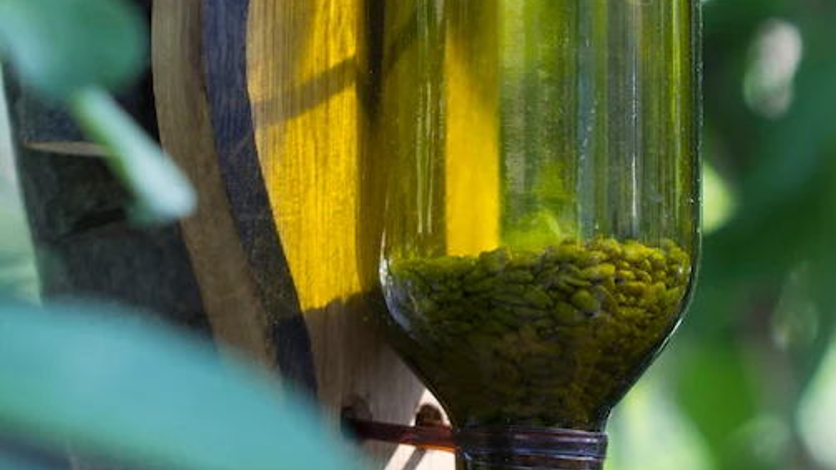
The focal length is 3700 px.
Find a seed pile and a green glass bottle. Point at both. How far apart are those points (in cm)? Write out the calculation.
Seed pile: pixel (539, 326), depth ≈ 85.3 cm
Green glass bottle: pixel (536, 57), depth ≈ 85.8 cm
Offset across the image ≈ 6.2 cm
Depth offset = 85.8 − 85.3 = 0.5 cm
Straight-line distance = √(offset across the image² + depth offset²) = √(6.2² + 0.5²) = 6.2 cm
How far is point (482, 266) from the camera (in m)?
0.854
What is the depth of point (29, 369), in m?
0.495
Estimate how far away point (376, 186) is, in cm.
88.9
